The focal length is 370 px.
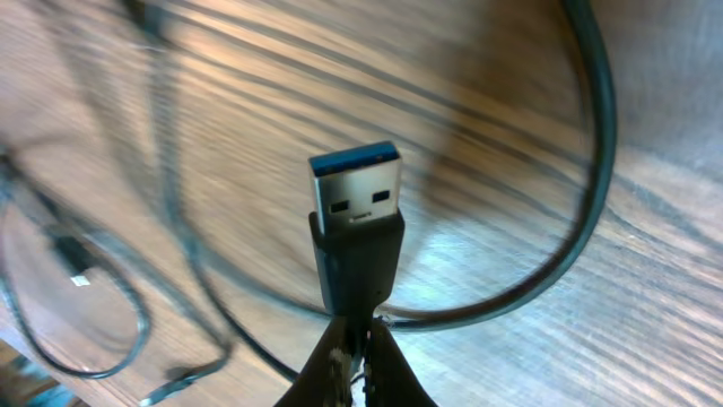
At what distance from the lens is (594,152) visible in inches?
3.52

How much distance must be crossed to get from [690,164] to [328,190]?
0.083 m

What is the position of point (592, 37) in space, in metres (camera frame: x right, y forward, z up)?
(0.050, 0.080, 0.037)

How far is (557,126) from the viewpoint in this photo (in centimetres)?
9.1

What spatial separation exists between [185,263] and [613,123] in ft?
0.618

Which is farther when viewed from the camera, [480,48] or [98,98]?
[98,98]

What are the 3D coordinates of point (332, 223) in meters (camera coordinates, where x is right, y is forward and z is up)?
(-0.006, 0.074, -0.004)

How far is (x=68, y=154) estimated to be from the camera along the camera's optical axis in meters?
0.193

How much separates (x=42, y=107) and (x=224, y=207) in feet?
0.389

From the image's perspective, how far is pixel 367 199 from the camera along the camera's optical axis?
0.237 feet

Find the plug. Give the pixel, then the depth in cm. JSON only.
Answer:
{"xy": [356, 221], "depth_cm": 7.5}

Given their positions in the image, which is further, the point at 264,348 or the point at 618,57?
the point at 264,348

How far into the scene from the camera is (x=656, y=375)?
107mm

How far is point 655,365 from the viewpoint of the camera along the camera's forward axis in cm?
10.6

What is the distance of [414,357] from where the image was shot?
146 millimetres

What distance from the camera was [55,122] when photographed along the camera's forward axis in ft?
0.606

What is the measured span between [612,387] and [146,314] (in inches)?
9.75

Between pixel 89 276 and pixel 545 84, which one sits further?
pixel 89 276
